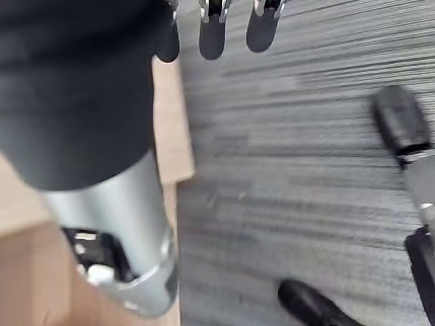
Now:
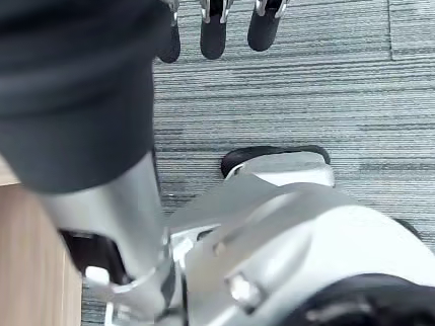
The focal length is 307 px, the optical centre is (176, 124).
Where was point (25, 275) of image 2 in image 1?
hidden
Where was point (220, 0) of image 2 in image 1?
on the gripper
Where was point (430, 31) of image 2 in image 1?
out of view
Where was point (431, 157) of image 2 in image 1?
out of view
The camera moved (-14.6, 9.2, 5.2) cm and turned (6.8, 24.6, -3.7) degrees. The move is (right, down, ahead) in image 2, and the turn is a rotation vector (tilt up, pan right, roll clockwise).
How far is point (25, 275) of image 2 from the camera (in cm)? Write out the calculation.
Match in image 1: hidden, so can't triangulate
Depth: about 56.8 cm
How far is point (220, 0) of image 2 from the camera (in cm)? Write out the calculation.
Match in image 1: it moves with the camera, so can't triangulate
Depth: about 16.4 cm
